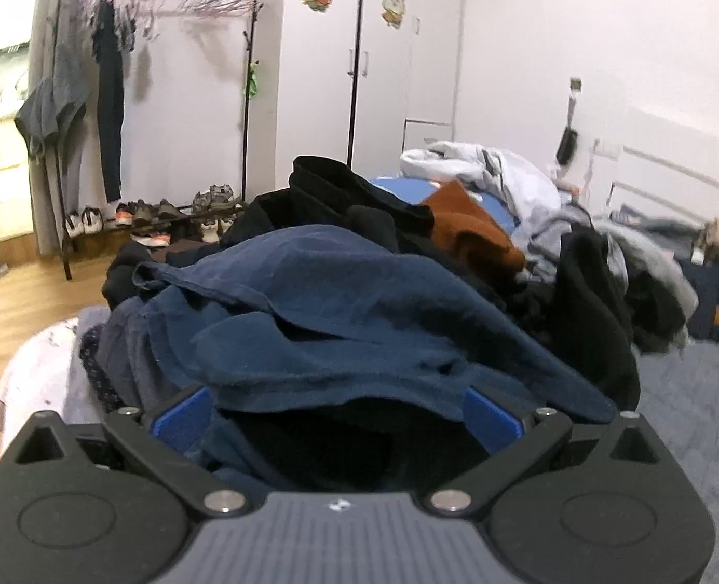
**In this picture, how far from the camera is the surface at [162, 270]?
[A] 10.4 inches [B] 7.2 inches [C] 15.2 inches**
[A] 10.4 inches

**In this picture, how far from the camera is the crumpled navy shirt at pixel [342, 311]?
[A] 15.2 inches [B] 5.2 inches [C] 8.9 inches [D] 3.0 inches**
[C] 8.9 inches

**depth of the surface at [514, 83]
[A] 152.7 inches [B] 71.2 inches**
[B] 71.2 inches

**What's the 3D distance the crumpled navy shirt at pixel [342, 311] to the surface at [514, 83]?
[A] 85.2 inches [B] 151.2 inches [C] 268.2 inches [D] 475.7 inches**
[A] 85.2 inches

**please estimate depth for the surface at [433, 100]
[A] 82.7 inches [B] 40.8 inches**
[A] 82.7 inches

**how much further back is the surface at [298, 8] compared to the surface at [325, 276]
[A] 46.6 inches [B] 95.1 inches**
[A] 46.6 inches

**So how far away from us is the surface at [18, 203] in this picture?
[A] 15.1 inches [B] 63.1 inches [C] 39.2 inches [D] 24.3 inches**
[B] 63.1 inches

